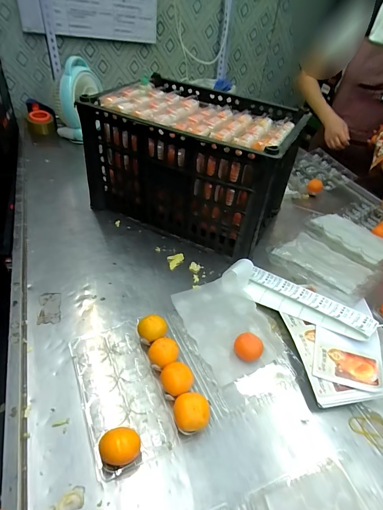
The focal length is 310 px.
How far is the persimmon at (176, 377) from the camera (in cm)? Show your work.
Endpoints: (162, 386), (192, 371)
Actual size ≈ 5.2 cm
Size in the image = sqrt((192 - 162)^2 + (386 - 371)^2) = 34 px
Depth = focal length * actual size / size in the image = 310 * 5.2 / 34 = 47.4 cm
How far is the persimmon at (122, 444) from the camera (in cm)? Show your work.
Endpoints: (98, 447), (140, 447)
Actual size ≈ 5.6 cm
Size in the image = 140 - 98 = 42 px
Depth = focal length * actual size / size in the image = 310 * 5.6 / 42 = 41.3 cm
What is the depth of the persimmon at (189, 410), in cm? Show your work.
Endpoints: (190, 391), (190, 433)
Actual size ≈ 6.2 cm
Size in the image = 433 - 391 = 42 px
Depth = focal length * actual size / size in the image = 310 * 6.2 / 42 = 45.8 cm
